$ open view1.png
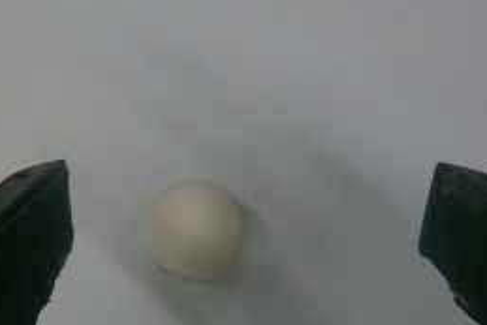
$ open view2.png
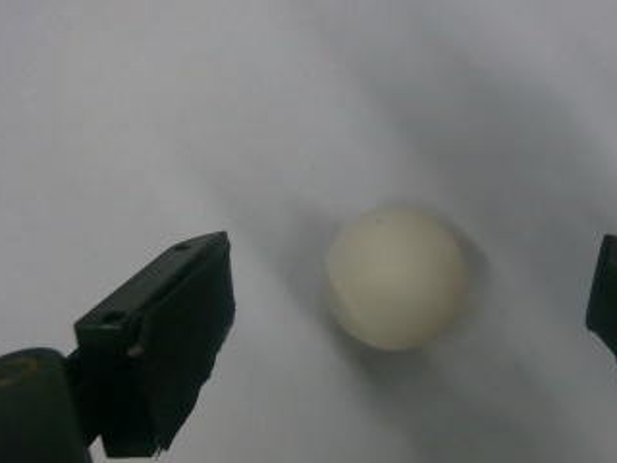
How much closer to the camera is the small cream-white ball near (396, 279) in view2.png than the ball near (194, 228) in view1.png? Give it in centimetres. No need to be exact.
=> 5 centimeters
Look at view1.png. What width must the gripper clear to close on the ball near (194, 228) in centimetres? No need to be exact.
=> 4 centimeters
